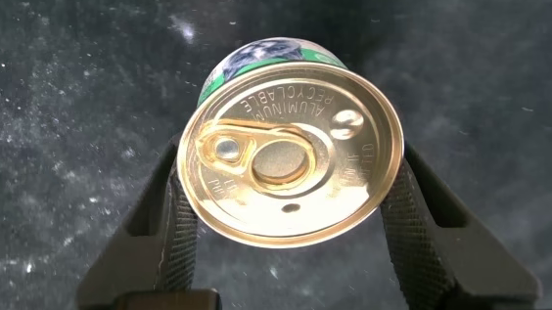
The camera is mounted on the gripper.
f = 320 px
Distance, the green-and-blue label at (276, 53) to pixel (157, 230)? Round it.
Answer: Straight-line distance, the green-and-blue label at (276, 53) to pixel (157, 230): 0.06m.
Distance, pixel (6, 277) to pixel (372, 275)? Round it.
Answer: Straight-line distance, pixel (6, 277) to pixel (372, 275): 0.18m.
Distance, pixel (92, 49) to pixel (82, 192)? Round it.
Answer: Straight-line distance, pixel (92, 49) to pixel (82, 192): 0.06m.
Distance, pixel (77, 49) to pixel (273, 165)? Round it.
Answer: Straight-line distance, pixel (77, 49) to pixel (273, 165): 0.08m.
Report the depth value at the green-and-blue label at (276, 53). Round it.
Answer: The green-and-blue label at (276, 53) lies at roughly 0.09m from the camera.
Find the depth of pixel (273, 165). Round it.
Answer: From the lens, pixel (273, 165) is about 0.10m away.
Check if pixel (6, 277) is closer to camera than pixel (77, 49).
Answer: no
